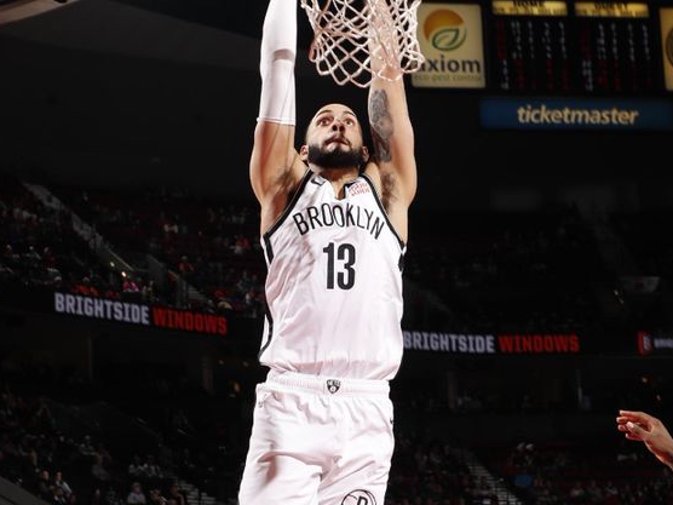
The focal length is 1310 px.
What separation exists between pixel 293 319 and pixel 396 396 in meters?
22.9

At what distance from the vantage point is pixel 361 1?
7216mm

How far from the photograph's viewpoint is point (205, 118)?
89.5 feet

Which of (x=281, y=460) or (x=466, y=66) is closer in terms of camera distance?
(x=281, y=460)

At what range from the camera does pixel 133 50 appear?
25578mm

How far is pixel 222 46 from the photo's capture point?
85.7 ft

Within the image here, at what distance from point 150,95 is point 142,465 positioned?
28.7 feet

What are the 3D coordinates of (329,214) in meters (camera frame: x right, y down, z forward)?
(-0.03, -0.14, 4.98)

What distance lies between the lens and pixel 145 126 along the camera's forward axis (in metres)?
26.8

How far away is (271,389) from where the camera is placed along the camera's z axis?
4846mm

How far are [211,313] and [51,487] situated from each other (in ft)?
18.3

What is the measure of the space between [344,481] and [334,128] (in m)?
1.36

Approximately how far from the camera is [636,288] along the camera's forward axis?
89.4 ft

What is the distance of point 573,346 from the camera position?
26.0 metres

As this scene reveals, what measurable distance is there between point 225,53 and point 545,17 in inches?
271

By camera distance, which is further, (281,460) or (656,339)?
(656,339)

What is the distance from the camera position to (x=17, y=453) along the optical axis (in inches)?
738

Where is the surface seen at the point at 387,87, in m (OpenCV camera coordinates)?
(0.21, -0.68, 5.35)

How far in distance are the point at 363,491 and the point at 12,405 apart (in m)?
16.4

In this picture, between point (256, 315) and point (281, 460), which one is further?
point (256, 315)

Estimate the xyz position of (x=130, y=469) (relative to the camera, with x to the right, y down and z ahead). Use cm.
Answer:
(-324, 341, 2054)
